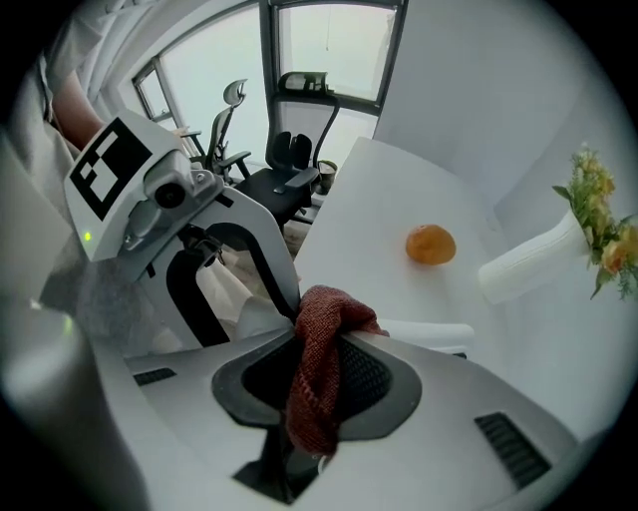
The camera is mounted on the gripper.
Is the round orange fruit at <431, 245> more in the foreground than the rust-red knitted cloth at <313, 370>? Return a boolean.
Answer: false
